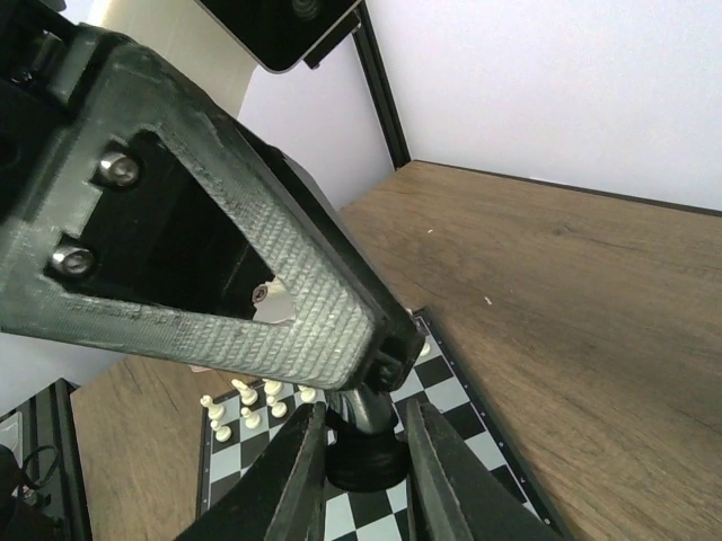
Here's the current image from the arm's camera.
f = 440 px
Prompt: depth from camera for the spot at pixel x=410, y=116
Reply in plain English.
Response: I'd say 0.844 m.

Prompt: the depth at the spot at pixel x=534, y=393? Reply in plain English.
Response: It's roughly 0.394 m from the lens.

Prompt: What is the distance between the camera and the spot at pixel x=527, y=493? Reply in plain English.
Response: About 0.316 m.

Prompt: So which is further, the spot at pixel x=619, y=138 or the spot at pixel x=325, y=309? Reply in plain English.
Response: The spot at pixel x=619, y=138 is further away.

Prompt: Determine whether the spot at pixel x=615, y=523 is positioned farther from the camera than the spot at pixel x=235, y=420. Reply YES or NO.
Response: NO

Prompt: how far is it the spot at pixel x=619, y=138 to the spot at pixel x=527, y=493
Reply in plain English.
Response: About 0.459 m apart.

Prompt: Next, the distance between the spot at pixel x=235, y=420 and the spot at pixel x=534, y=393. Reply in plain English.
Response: About 0.301 m.

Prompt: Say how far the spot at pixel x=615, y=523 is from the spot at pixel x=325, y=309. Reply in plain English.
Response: 0.328 m or so.

